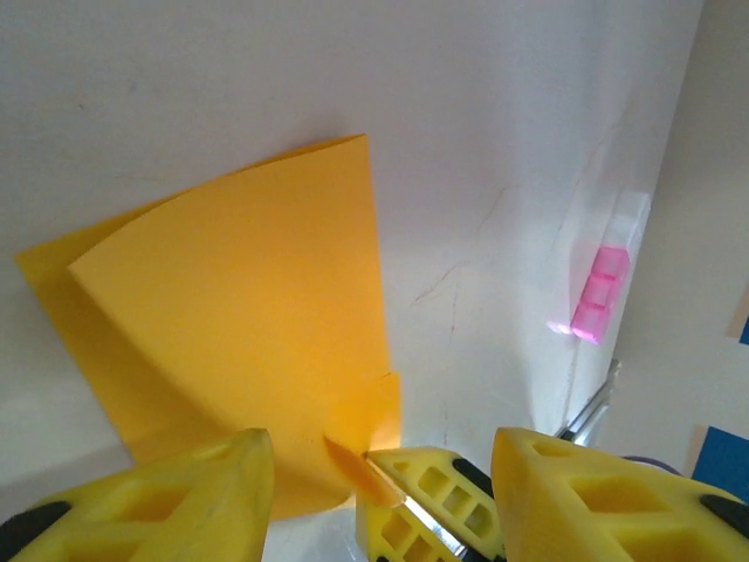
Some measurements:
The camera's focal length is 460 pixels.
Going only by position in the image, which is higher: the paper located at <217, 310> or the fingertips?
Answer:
The paper located at <217, 310>
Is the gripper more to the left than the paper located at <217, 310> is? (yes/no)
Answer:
No
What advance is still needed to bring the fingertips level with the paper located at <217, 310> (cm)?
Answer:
4.2 centimetres
